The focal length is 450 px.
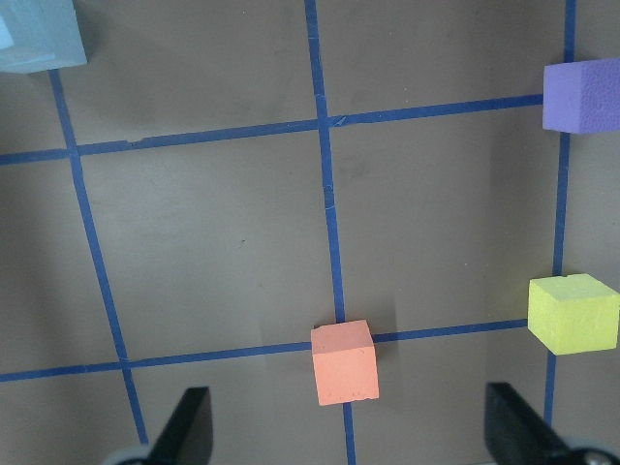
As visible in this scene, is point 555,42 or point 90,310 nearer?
point 555,42

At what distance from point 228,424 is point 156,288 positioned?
187 mm

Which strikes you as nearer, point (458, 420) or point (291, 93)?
point (291, 93)

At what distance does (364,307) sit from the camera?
487 mm

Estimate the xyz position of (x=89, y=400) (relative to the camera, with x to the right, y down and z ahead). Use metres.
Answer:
(-0.260, 0.197, 0.512)

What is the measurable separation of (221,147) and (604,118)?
1.118ft

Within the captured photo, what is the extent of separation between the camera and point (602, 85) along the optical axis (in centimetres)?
36.7

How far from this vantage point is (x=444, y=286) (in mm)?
483

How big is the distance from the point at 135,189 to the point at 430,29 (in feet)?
1.054

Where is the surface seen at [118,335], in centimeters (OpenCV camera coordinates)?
(-21.6, 11.6, 49.0)

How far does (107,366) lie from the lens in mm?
501

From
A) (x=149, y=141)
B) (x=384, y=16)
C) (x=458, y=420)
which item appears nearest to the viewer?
(x=384, y=16)

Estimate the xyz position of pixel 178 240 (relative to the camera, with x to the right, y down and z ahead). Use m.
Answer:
(-0.141, 0.012, 0.461)

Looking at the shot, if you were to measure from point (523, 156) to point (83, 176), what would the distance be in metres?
0.436

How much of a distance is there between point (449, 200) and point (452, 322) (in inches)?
5.47

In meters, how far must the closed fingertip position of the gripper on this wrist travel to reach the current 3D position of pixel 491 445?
0.049

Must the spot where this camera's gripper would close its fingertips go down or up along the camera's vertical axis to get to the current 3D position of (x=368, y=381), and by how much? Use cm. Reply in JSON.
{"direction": "down", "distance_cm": 9.0}

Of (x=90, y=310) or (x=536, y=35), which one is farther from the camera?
(x=90, y=310)

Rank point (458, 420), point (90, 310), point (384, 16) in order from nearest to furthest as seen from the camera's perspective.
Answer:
point (384, 16) < point (90, 310) < point (458, 420)

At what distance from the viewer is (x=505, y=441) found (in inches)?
5.12

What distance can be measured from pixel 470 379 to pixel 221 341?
288 mm

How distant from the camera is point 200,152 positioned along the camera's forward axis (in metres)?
0.437

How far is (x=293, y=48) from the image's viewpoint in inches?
16.23

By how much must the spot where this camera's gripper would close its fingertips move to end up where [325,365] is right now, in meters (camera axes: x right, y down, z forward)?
(-0.002, 0.072, 0.276)

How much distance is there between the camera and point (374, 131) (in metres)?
0.435

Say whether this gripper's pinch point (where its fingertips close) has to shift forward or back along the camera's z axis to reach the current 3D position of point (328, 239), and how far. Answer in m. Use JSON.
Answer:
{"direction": "forward", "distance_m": 0.306}

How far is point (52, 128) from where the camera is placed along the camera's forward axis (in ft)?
1.403
